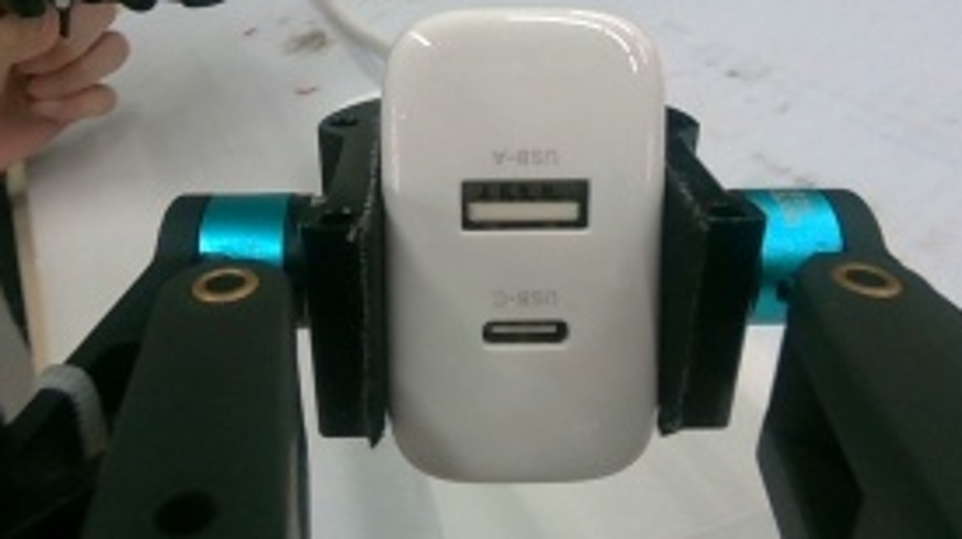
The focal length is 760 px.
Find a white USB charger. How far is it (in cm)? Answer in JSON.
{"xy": [522, 239], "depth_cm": 9.2}
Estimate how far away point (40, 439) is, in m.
0.066
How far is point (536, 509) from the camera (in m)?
0.197
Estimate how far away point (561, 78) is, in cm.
8.9
